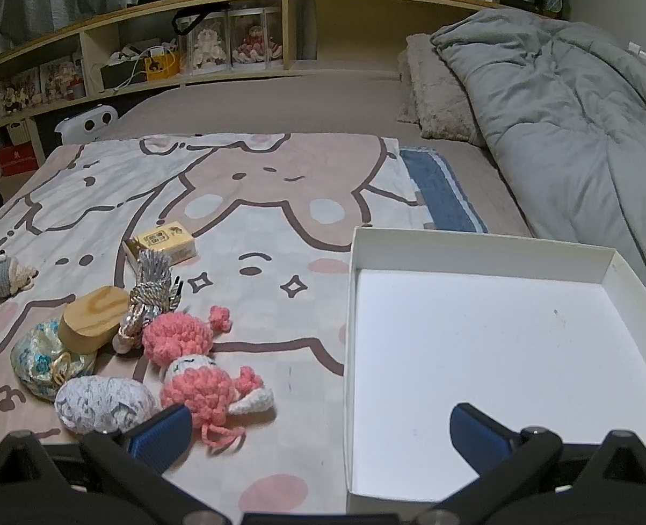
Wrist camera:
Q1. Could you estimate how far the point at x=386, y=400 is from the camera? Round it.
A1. 29 centimetres

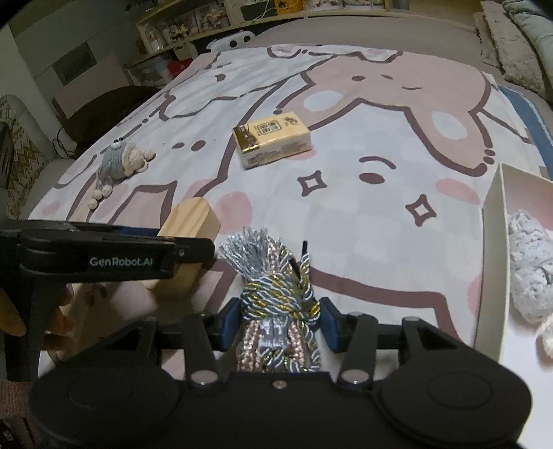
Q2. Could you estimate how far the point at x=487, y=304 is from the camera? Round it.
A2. 12 centimetres

